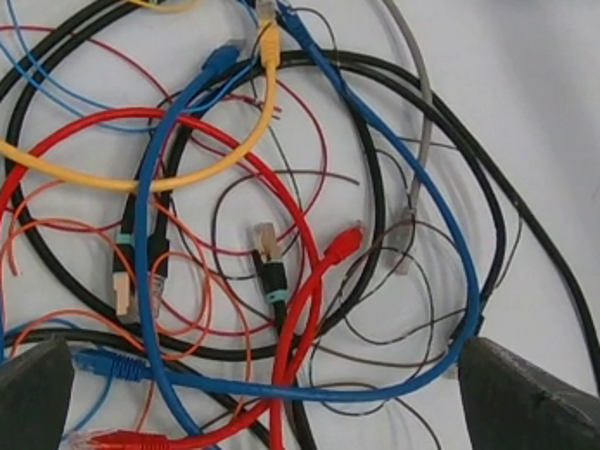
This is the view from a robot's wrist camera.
In this wrist-cam shot, is the red plug @ [120, 447] on the left or the right side of the fingers?
[a] right
[b] left
b
I need the approach-axis distance from the fingertips to the red plug @ [120, 447].
[a] 0.04 m
[b] 0.06 m
a
